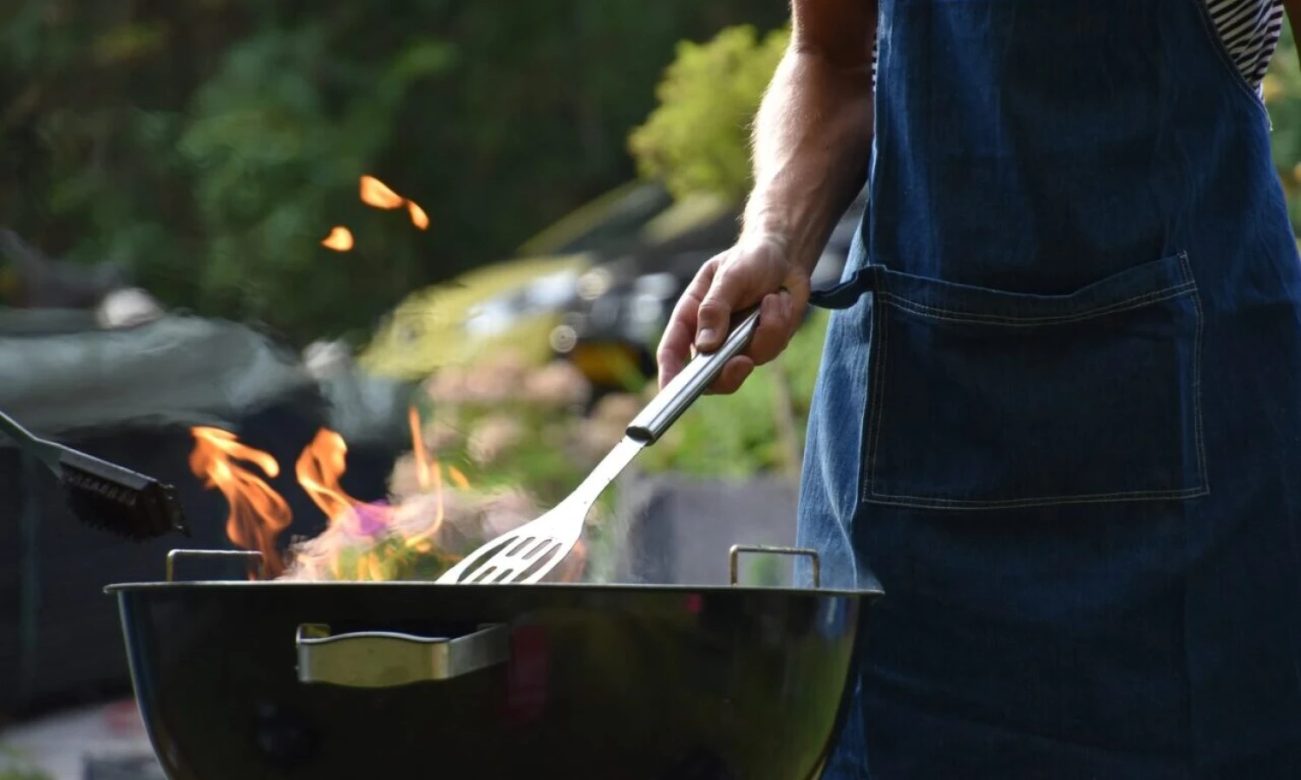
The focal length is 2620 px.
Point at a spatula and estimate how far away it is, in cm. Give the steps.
Location: (572, 511)
Endpoints: (439, 581), (756, 324)
Apparent size = √((756 − 439)² + (581 − 324)²) = 408 px
Real size ≈ 30.3 cm
Depth = focal length × real size ÷ apparent size = 2620 × 30.3 ÷ 408 = 194.6 cm
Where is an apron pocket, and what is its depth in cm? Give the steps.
Location: (1035, 392)
Endpoints: (868, 405), (1199, 381)
Apparent size = √((1199 − 868)² + (405 − 381)²) = 332 px
Real size ≈ 25.5 cm
Depth = focal length × real size ÷ apparent size = 2620 × 25.5 ÷ 332 = 201.2 cm
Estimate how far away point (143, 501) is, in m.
1.92
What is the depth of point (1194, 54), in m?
2.04
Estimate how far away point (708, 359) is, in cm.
201.4
